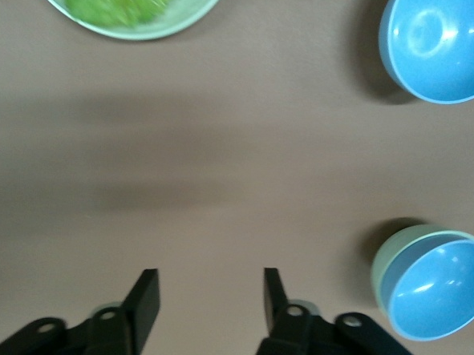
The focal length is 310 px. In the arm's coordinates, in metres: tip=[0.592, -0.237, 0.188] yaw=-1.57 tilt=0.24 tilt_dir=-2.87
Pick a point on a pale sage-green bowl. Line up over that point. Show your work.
Pale sage-green bowl: at (395, 248)
Spot straight below the gripper: (210, 167)
Offset right in the image ≈ 0.205 m
Offset up in the image ≈ -0.090 m
Image right, in the arm's axes = (cos(yaw), sin(yaw)) = (cos(-1.57), sin(-1.57)) = (0.001, -1.000)
Image up, in the arm's axes = (-sin(yaw), cos(yaw)) = (1.000, 0.001)
Move = offset right × image right + offset up × image up = 0.205 × (0.001, -1.000) + (-0.090) × (1.000, 0.001) = (-0.090, -0.205) m
Goal = tip + move = (0.592, -0.237) + (-0.090, -0.205) = (0.502, -0.442) m
Length of the move = √((-0.090)² + (-0.205)²) = 0.224 m
Lined up already (within 0.02 m)? 0.224 ≥ 0.02, so no
